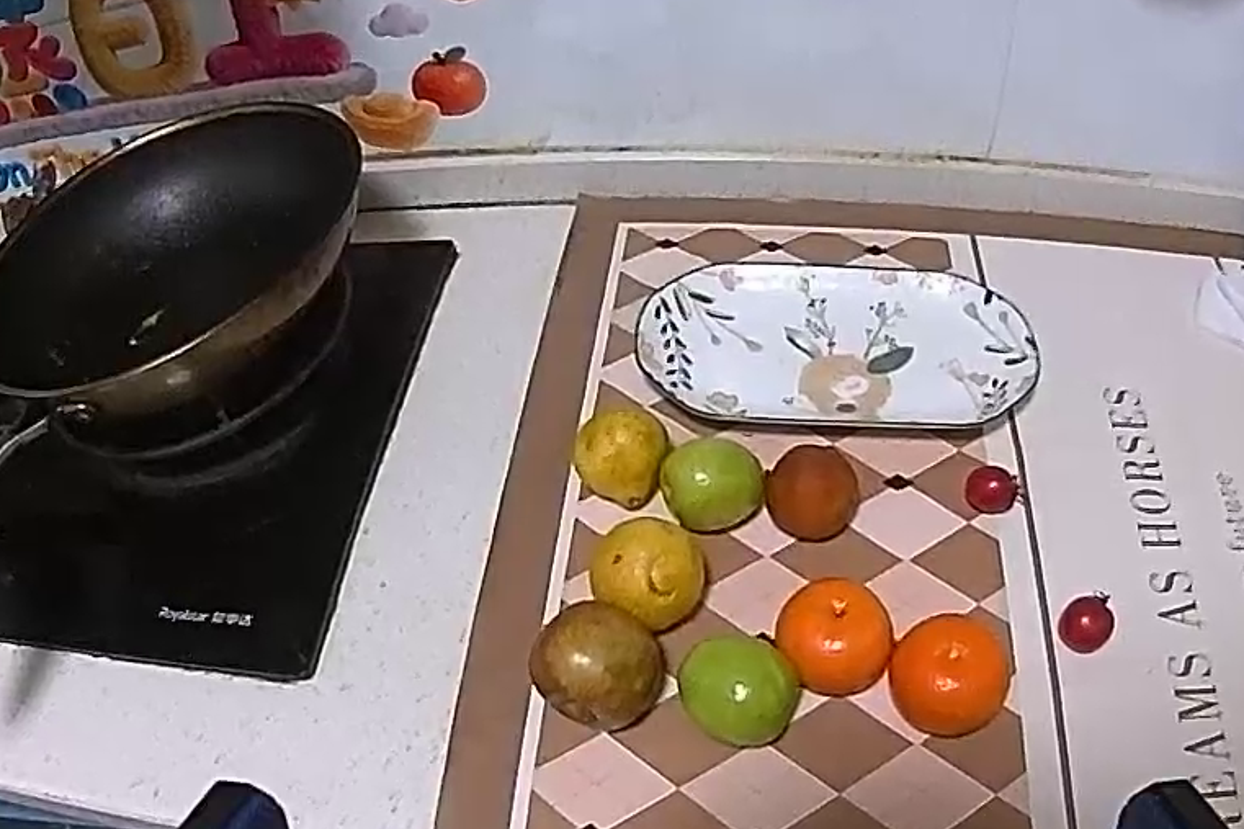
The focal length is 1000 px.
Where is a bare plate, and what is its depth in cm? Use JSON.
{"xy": [836, 350], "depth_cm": 70.7}
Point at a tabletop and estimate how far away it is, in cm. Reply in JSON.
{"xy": [432, 743], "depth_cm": 52.9}
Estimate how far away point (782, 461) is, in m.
0.594
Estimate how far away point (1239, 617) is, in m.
0.564
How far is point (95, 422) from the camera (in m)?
0.552
